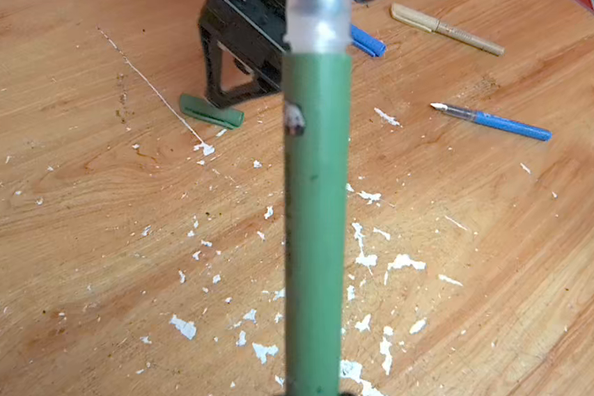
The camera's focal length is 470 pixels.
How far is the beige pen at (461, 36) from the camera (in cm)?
53.3
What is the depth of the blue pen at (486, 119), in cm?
47.0
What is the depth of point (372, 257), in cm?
37.0
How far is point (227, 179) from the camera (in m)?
0.389
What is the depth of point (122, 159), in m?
0.382
